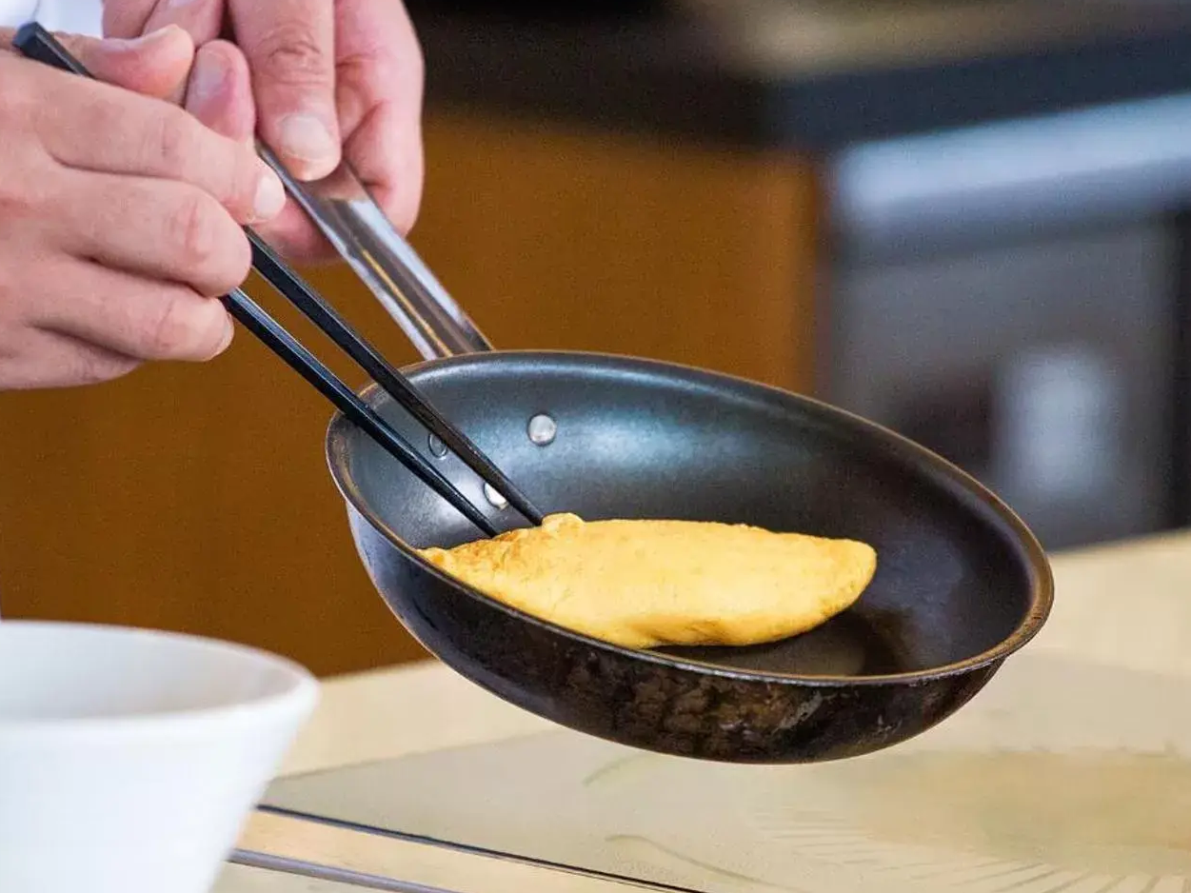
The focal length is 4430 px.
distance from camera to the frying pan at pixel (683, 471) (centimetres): 150.4
